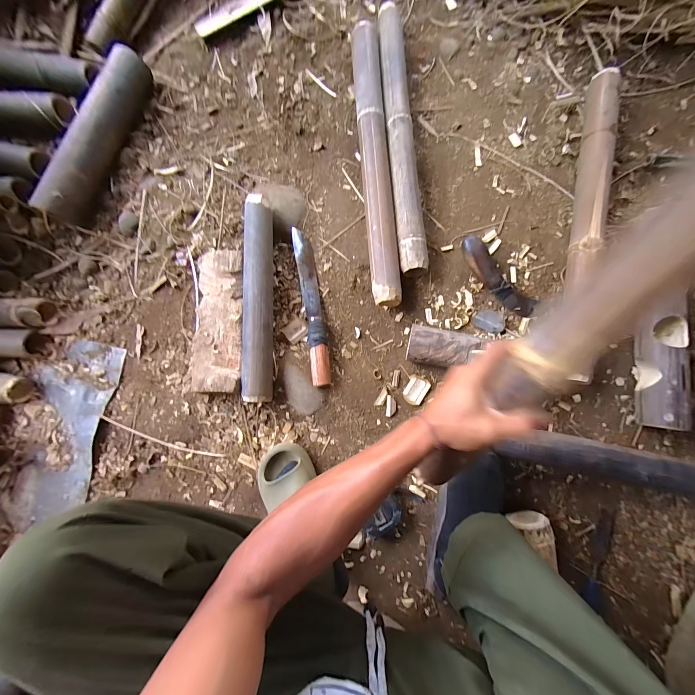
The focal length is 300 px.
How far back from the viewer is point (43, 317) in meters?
0.634

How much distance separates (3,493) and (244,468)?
1.586 feet

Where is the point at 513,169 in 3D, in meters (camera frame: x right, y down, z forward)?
(0.365, -0.391, 0.661)

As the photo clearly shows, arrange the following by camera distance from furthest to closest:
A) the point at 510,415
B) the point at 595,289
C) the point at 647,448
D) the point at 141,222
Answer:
the point at 141,222 > the point at 647,448 > the point at 510,415 > the point at 595,289

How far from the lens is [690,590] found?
52.8 cm

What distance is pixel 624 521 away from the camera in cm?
55.0

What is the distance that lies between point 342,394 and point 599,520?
525 millimetres

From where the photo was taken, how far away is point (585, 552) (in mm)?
542

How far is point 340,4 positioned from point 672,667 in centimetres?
151.4

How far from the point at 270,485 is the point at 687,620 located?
0.754 meters

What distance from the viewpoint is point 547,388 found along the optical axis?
261mm

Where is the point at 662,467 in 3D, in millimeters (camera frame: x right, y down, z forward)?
(513, 196, 490)

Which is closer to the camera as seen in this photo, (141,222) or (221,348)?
(221,348)

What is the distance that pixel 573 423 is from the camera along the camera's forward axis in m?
0.584

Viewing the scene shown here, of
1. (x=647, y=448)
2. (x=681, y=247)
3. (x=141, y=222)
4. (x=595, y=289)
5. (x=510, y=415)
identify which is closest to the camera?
(x=681, y=247)

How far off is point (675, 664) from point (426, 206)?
0.931 metres

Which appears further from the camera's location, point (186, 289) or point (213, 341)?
point (186, 289)

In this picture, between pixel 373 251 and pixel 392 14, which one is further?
pixel 392 14

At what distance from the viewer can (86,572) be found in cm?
23.0

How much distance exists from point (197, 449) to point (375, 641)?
447 millimetres

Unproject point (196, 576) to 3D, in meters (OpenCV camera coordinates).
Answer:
(-0.137, 0.208, 0.272)

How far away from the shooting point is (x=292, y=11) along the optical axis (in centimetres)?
75.3

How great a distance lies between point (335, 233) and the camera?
673mm
